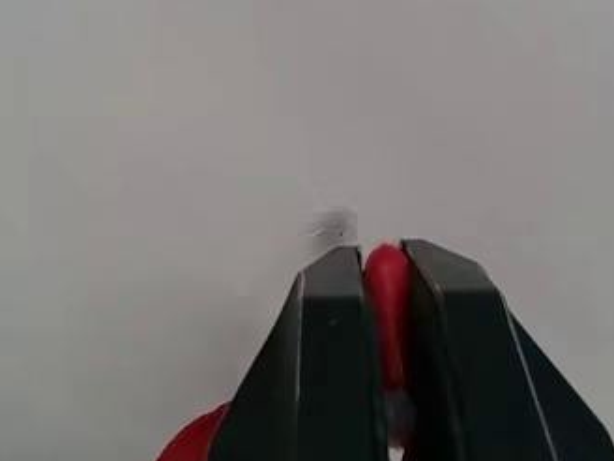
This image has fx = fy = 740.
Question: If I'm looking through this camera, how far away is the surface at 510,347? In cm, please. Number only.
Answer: 6.9

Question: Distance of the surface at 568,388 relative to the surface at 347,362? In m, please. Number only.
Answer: 0.021

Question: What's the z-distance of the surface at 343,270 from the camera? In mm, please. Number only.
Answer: 79

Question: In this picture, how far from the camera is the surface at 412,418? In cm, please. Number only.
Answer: 7.8

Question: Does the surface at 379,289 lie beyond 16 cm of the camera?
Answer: no

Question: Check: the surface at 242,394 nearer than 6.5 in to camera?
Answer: yes

